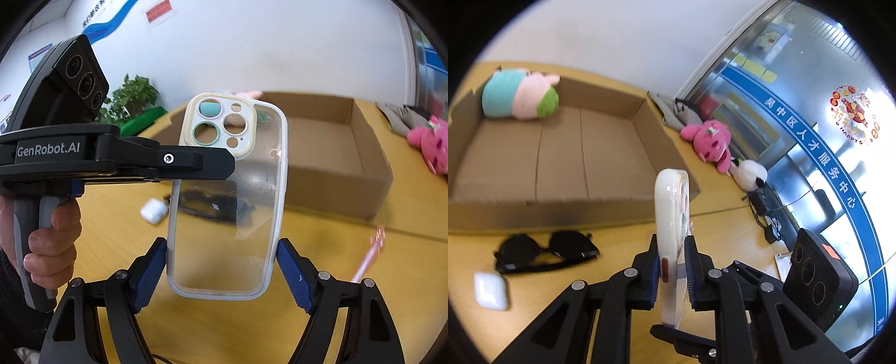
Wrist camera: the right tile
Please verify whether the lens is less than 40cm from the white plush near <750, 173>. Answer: no
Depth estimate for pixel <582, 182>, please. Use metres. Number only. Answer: 0.254
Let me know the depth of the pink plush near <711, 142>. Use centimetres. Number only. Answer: 56.7
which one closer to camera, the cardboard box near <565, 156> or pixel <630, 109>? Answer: cardboard box near <565, 156>
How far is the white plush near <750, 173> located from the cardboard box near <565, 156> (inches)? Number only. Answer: 23.9
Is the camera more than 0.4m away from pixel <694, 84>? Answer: yes
